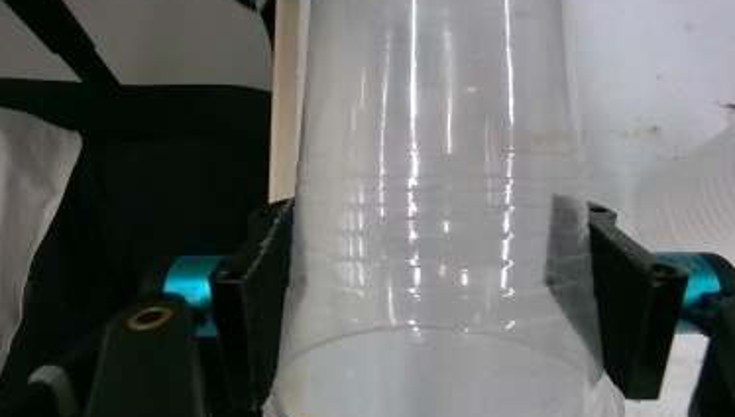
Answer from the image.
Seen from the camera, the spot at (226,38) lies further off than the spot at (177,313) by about 42.6 in.
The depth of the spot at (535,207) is 3.1 in.
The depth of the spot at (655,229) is 7.9 in.
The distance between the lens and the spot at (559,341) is 3.1 in.
